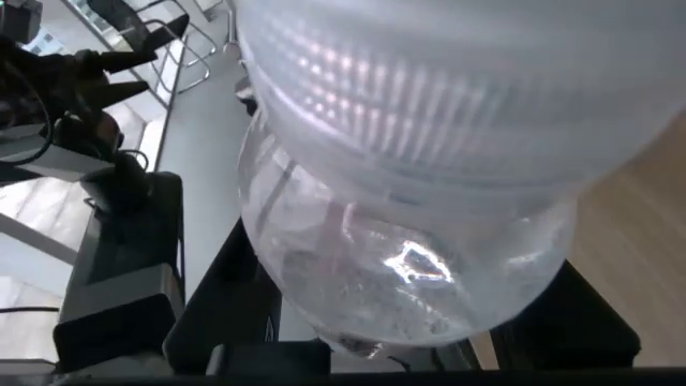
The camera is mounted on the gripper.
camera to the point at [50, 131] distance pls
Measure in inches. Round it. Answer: Around 15 inches.
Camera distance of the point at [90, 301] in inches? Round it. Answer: Around 16 inches.
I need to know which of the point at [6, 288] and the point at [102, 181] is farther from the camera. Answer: The point at [6, 288].
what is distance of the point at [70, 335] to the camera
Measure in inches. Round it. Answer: Around 15 inches.
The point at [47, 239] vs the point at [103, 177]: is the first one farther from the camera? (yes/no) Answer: Yes.
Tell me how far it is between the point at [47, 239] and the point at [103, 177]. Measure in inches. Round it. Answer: Around 44 inches.
